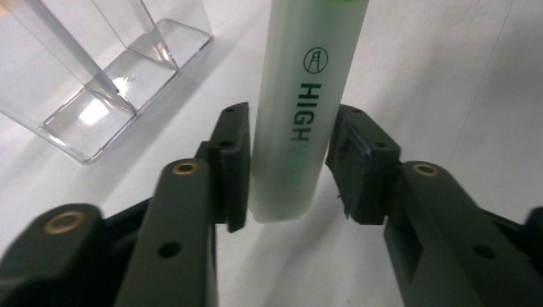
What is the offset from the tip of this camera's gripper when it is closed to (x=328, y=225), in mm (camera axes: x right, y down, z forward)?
(22, 38, 21)

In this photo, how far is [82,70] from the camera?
153mm

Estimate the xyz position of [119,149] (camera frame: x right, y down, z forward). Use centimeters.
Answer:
(-9.2, -0.3, 16.8)

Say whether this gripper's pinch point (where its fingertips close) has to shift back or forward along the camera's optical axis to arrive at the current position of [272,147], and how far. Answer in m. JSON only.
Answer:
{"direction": "back", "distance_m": 0.021}

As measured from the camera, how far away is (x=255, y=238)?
13.0 centimetres

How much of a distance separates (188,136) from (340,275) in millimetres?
111

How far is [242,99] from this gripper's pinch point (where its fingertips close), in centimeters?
7.6

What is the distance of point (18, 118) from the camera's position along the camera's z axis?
0.192 metres

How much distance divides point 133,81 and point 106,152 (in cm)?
5.6

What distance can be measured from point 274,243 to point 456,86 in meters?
0.135

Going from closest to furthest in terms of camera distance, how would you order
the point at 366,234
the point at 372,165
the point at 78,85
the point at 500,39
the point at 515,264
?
the point at 515,264 → the point at 372,165 → the point at 366,234 → the point at 500,39 → the point at 78,85

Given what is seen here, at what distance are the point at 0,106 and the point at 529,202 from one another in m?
0.327

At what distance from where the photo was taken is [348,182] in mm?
85

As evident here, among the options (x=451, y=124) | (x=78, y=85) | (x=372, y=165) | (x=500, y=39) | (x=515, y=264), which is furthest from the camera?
(x=78, y=85)

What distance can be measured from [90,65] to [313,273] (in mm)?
148

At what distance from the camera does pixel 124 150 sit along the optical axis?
16.7cm

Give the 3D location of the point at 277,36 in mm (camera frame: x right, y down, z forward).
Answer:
(1, -32, 75)

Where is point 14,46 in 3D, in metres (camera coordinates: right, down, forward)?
(-0.222, -0.093, 0.239)

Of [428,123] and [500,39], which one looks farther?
[500,39]

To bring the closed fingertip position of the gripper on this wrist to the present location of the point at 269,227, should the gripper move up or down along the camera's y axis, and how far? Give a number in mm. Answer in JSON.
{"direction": "down", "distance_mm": 39}

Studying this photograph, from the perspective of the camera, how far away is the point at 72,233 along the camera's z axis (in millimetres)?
51

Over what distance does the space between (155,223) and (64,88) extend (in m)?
0.205

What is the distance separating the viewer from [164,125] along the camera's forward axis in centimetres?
17.2

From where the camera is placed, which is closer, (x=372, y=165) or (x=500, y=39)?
(x=372, y=165)

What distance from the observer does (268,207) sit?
98 mm

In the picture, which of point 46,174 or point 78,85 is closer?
point 46,174

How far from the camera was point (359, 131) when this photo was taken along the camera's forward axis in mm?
81
